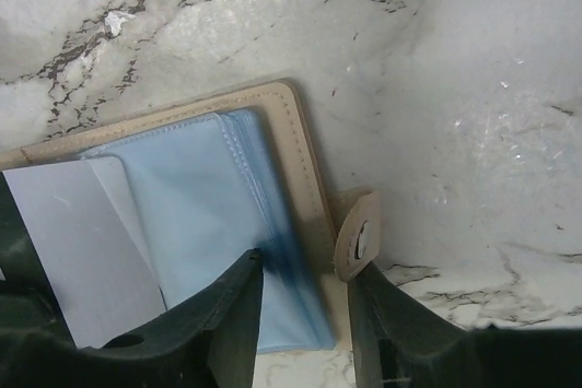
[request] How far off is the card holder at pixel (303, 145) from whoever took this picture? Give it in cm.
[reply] ~13.4 cm.
